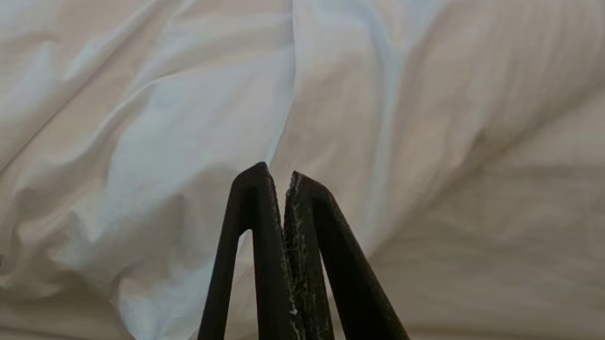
Estimate depth: the point at (309, 110). Measure in metres. Digits only. Answer: 0.335
What's the camera depth reading for the point at (183, 250) (metres)? Digits only. Answer: 0.353
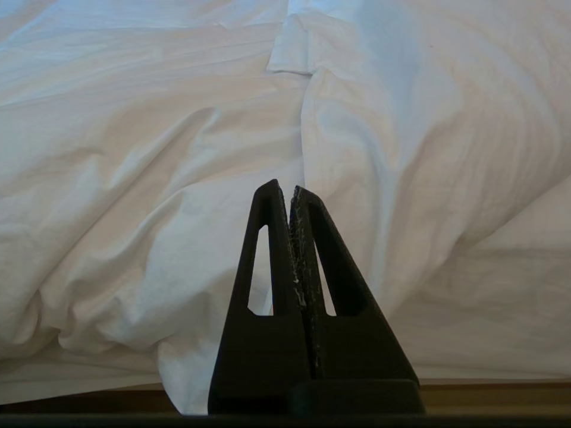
Estimate depth: the duvet seen at (117, 179). Measure in metres. Digits only. Answer: 0.287
What's the camera depth reading for the point at (313, 24) (metres)? Digits only. Answer: 0.501
